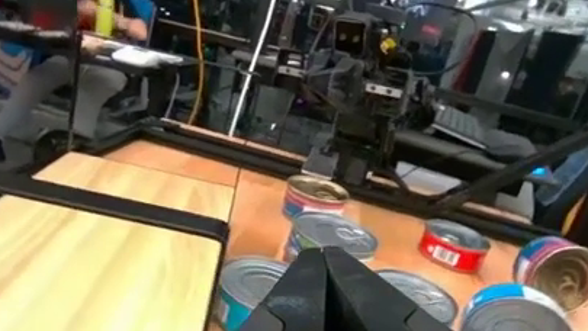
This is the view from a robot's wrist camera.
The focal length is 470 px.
[request] Compute the depth of point column 63, row 227 in camera coordinates. In cm, please.
[reply] About 36.6 cm.
[request] depth of point column 382, row 66
In cm, please.
[reply] Roughly 62.1 cm from the viewpoint.
[request] How far is point column 167, row 47 from me, looking through this camera, in cm?
[reply] About 280.0 cm from the camera.
[request] how about point column 452, row 227, is it farther than 100 cm from the camera
[reply] No
[request] Tell me the distance between point column 63, row 227 and point column 141, row 296. In cm, please.
[reply] roughly 10.6 cm
[request] Give me the range from the camera to point column 141, row 296. In cm, please.
[reply] Roughly 31.1 cm.
[request] What's the camera depth reading for point column 151, row 298, in cm?
[reply] I'd estimate 31.3 cm.
[request] please estimate depth for point column 577, row 35
In cm, please.
[reply] Around 273.5 cm.
